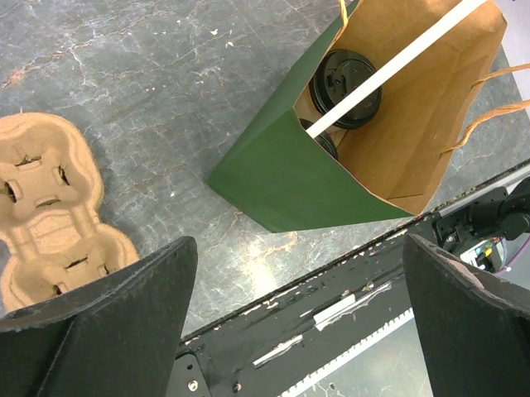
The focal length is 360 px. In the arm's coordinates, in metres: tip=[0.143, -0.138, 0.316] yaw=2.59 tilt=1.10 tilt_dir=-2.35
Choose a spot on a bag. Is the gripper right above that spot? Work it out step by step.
Bag: at (298, 190)
Where the gripper would land: (194, 256)
Offset right in the image: about 0.055 m
Offset up in the image: about 0.050 m
Image right, in the arm's axes = (cos(yaw), sin(yaw)) = (cos(2.59), sin(2.59)) = (-0.852, 0.524)
Image up, in the arm's axes = (-sin(yaw), cos(yaw)) = (-0.524, -0.852)
Move = offset right * image right + offset up * image up = 0.055 * (-0.852, 0.524) + 0.050 * (-0.524, -0.852) = (-0.073, -0.014) m
Goal = tip + move = (0.143, -0.138) + (-0.073, -0.014) = (0.070, -0.152) m
Length of the move = sqrt((-0.073)^2 + (-0.014)^2) = 0.074 m
Lined up (within 0.02 m)? 0.074 >= 0.02, so no
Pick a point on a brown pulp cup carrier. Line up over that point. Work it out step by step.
Brown pulp cup carrier: at (22, 174)
Where the gripper would land: (194, 256)
Offset right in the image: about -0.170 m
Offset up in the image: about 0.078 m
Image right, in the arm's axes = (cos(yaw), sin(yaw)) = (cos(2.59), sin(2.59)) = (-0.852, 0.524)
Image up, in the arm's axes = (-sin(yaw), cos(yaw)) = (-0.524, -0.852)
Move = offset right * image right + offset up * image up = -0.170 * (-0.852, 0.524) + 0.078 * (-0.524, -0.852) = (0.104, -0.156) m
Goal = tip + move = (0.143, -0.138) + (0.104, -0.156) = (0.247, -0.294) m
Length of the move = sqrt(0.104^2 + (-0.156)^2) = 0.187 m
Lined up already (within 0.02 m)? 0.187 >= 0.02, so no
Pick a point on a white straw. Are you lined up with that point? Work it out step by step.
White straw: at (406, 54)
Where the gripper would land: (194, 256)
Offset right in the image: about 0.143 m
Offset up in the image: about 0.174 m
Image right, in the arm's axes = (cos(yaw), sin(yaw)) = (cos(2.59), sin(2.59)) = (-0.852, 0.524)
Image up, in the arm's axes = (-sin(yaw), cos(yaw)) = (-0.524, -0.852)
Move = offset right * image right + offset up * image up = 0.143 * (-0.852, 0.524) + 0.174 * (-0.524, -0.852) = (-0.213, -0.073) m
Goal = tip + move = (0.143, -0.138) + (-0.213, -0.073) = (-0.070, -0.211) m
Length of the move = sqrt((-0.213)^2 + (-0.073)^2) = 0.225 m
Lined up (within 0.02 m)? 0.225 >= 0.02, so no
